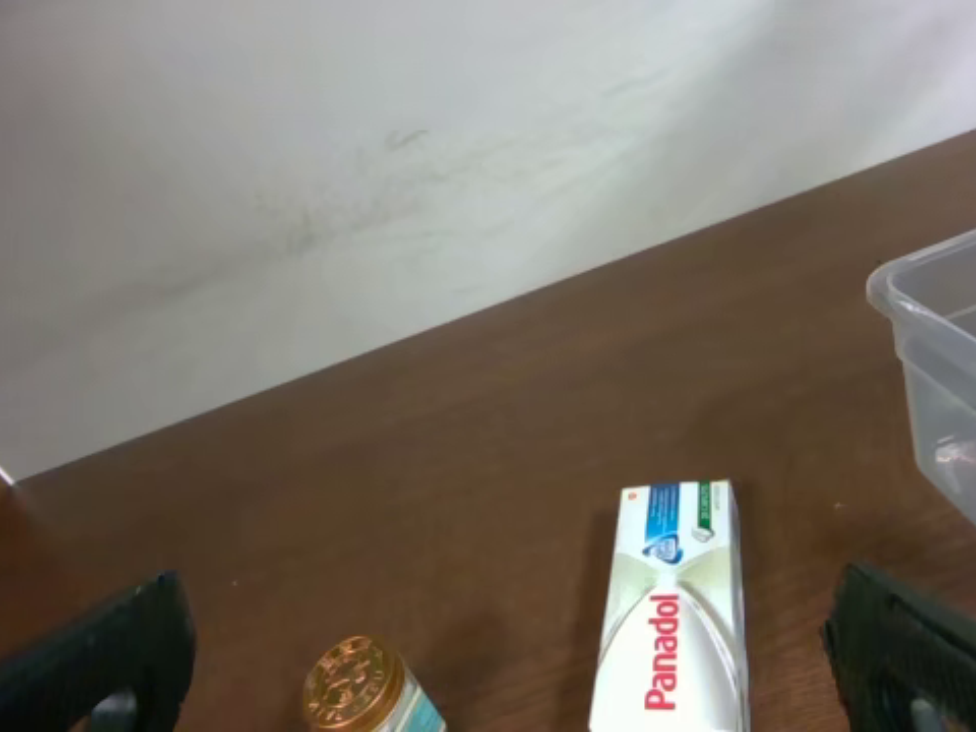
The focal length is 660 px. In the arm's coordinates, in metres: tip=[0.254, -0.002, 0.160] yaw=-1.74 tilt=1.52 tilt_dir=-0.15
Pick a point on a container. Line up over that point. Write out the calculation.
Container: at (362, 694)
Spot straight below the gripper: below the picture
Gap right in the picture: about -0.094 m
Gap up in the picture: about 0.077 m
Picture right, in the arm's axes = (cos(yaw), sin(yaw)) = (cos(-1.74), sin(-1.74)) = (-0.168, -0.986)
Picture up, in the arm's axes = (-sin(yaw), cos(yaw)) = (0.986, -0.168)
Move = gap right * picture right + gap up * picture up = -0.094 * (-0.168, -0.986) + 0.077 * (0.986, -0.168) = (0.092, 0.080) m
New position = tip + move = (0.254, -0.002) + (0.092, 0.080) = (0.346, 0.078) m
Distance to move = sqrt(0.092^2 + 0.080^2) = 0.122 m
Lined up before moving (within 0.02 m)? 0.122 >= 0.02, so no
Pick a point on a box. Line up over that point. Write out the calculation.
Box: at (669, 669)
Spot straight below the gripper: below the picture
Gap right in the picture: about 0.009 m
Gap up in the picture: about 0.085 m
Picture right, in the arm's axes = (cos(yaw), sin(yaw)) = (cos(-1.74), sin(-1.74)) = (-0.168, -0.986)
Picture up, in the arm's axes = (-sin(yaw), cos(yaw)) = (0.986, -0.168)
Move = gap right * picture right + gap up * picture up = 0.009 * (-0.168, -0.986) + 0.085 * (0.986, -0.168) = (0.082, -0.023) m
New position = tip + move = (0.254, -0.002) + (0.082, -0.023) = (0.336, -0.025) m
Distance to move = sqrt(0.082^2 + (-0.023)^2) = 0.085 m
Lined up before moving (within 0.02 m)? 0.085 >= 0.02, so no
